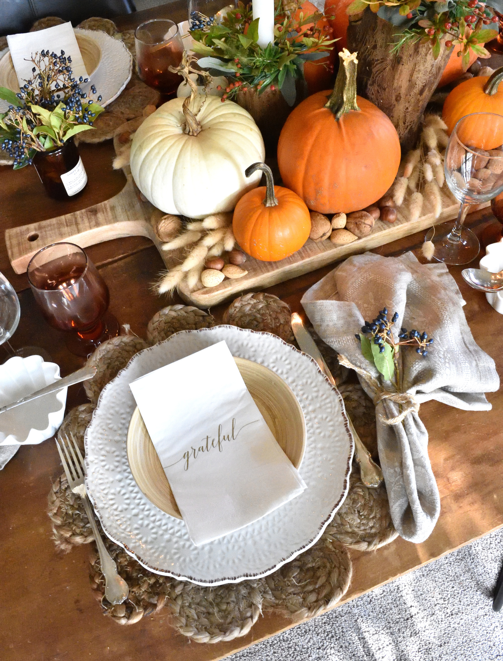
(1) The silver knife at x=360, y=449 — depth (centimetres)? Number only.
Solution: 75.2
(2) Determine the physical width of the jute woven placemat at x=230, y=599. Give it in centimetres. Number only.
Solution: 33.7
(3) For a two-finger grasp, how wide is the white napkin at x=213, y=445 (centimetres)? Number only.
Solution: 11.9
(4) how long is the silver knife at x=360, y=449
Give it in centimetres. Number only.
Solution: 20.8
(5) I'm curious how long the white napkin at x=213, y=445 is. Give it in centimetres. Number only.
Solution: 18.6
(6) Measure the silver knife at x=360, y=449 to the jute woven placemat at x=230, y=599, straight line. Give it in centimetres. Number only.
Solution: 20.6
